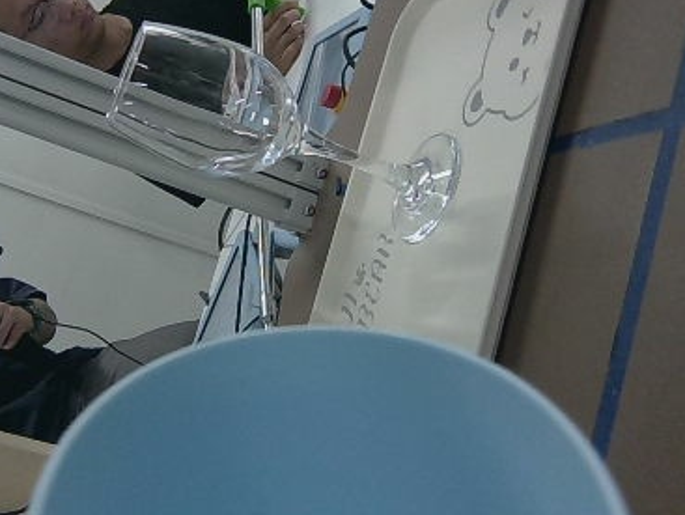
Prompt: What is the distance between the camera and the spot at pixel (x=409, y=107)?
Response: ~60.0 centimetres

Prompt: The spot at pixel (x=273, y=273) further away than the spot at pixel (x=547, y=275)?
Response: Yes

Prompt: Check whether the distance from the camera to the spot at pixel (x=49, y=6) exceeds 200 centimetres.
Response: No

Prompt: How much further away from here is the spot at pixel (x=264, y=69) than the spot at pixel (x=624, y=53)?
Response: ~6.7 centimetres

Prompt: Roughly how far is the spot at pixel (x=49, y=6) from the spot at pixel (x=385, y=4) in the actual scene?
Response: ~97.4 centimetres

